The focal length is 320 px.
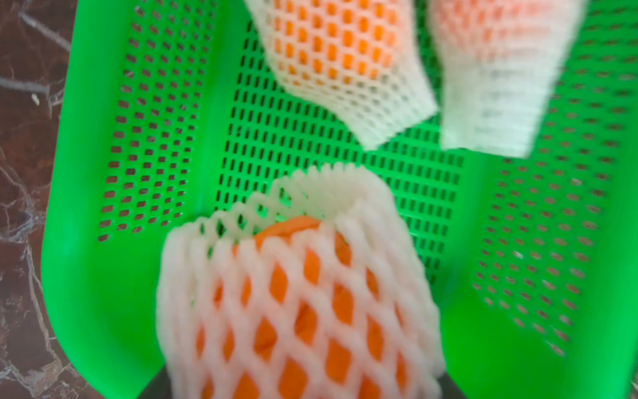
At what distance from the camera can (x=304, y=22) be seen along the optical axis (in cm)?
15.6

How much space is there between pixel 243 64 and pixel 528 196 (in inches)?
7.83

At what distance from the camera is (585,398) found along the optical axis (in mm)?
152

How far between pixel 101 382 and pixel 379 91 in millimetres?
196

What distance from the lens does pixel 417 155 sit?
9.05 inches

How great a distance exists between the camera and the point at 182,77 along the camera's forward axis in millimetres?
192

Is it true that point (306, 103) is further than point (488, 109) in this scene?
Yes

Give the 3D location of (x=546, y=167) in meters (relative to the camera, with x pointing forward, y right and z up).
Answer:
(0.177, 0.119, 0.017)

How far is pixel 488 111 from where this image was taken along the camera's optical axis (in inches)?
6.64

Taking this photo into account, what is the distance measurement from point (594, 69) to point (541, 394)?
144 mm

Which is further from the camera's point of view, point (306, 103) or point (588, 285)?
point (306, 103)

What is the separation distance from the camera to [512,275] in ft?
0.630

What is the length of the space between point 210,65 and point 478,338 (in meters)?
0.236

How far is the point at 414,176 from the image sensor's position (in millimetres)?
231

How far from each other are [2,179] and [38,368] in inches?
5.62

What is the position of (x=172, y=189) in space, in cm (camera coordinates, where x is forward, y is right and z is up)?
(20.9, -9.7, 0.7)

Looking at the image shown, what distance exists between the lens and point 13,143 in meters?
0.236

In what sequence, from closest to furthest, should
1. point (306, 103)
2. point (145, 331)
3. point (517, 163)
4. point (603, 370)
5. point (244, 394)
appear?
point (244, 394)
point (603, 370)
point (145, 331)
point (517, 163)
point (306, 103)

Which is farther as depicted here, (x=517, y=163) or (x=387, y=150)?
(x=387, y=150)

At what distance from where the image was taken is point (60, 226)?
0.144 metres

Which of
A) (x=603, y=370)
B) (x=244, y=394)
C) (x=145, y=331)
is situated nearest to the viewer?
(x=244, y=394)

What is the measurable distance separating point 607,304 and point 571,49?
0.115 meters

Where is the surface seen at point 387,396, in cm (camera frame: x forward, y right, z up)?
(6.5, 1.3, -3.5)
